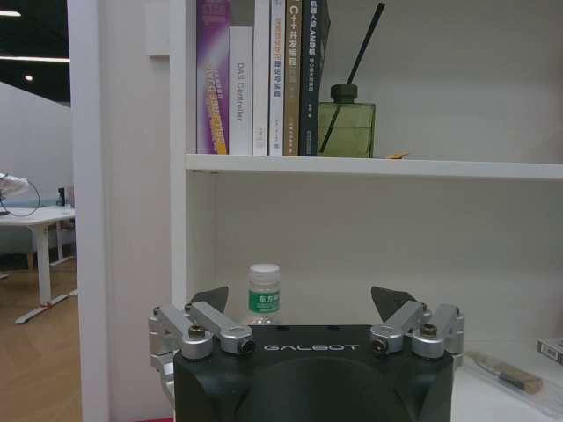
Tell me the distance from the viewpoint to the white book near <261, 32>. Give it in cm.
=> 44 cm.
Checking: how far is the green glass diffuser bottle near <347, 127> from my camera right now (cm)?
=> 52 cm.
